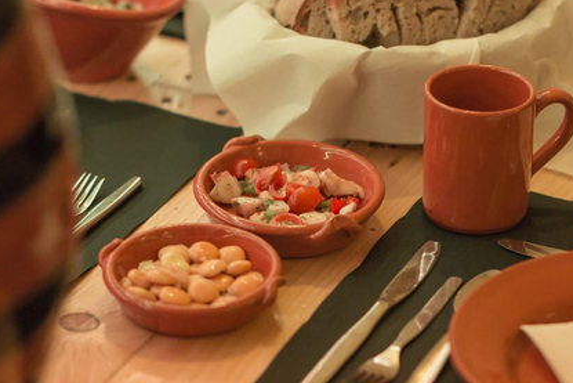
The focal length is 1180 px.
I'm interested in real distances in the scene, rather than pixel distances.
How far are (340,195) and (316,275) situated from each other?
0.09 m

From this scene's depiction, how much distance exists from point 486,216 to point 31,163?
535 millimetres

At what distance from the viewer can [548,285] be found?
34.4 inches

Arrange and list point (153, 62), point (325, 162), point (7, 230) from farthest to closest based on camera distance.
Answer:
point (153, 62), point (325, 162), point (7, 230)

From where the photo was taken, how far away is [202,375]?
2.81 ft

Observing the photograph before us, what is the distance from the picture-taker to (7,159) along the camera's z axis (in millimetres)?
529

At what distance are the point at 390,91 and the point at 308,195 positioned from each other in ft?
0.55

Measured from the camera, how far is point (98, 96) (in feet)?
4.13

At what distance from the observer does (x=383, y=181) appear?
103 centimetres

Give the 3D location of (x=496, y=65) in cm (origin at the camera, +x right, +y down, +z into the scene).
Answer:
(20, -12, 109)

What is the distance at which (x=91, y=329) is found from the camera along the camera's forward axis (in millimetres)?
906

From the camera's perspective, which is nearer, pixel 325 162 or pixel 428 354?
pixel 428 354

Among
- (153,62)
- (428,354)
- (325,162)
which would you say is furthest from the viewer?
(153,62)

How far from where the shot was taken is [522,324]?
85cm

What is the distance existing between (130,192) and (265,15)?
0.74 feet

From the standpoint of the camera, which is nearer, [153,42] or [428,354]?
[428,354]

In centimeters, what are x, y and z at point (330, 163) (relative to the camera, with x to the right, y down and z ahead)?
(4, -2, 106)

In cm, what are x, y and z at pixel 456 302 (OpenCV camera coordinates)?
(13, 8, 90)

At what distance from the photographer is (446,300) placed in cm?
91

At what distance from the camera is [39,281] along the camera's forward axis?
0.57m

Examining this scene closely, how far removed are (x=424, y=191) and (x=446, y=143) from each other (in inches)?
2.6

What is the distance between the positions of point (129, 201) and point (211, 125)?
161 millimetres

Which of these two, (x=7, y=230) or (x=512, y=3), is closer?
(x=7, y=230)
